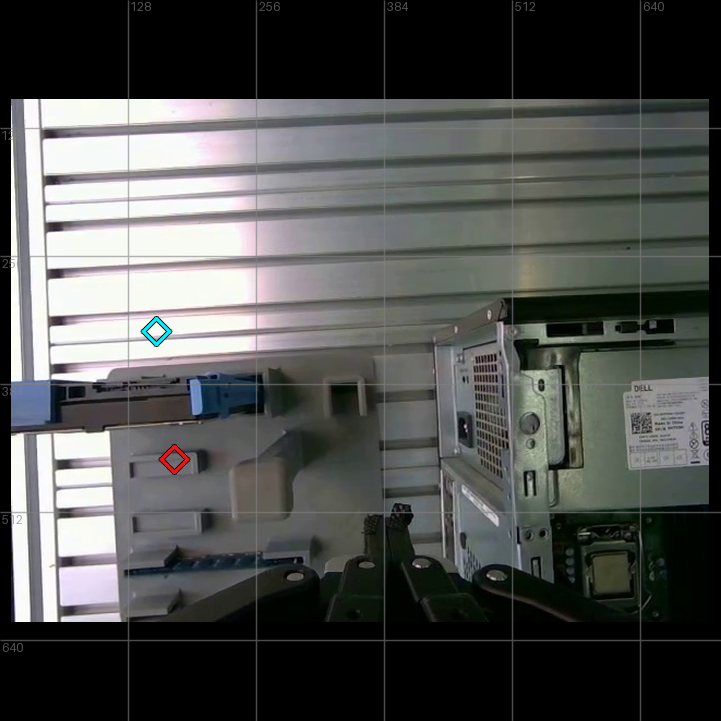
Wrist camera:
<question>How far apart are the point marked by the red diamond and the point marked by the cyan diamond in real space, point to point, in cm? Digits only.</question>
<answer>11</answer>
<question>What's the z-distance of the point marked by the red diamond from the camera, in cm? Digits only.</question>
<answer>34</answer>
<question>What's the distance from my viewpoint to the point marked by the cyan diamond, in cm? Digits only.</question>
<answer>36</answer>
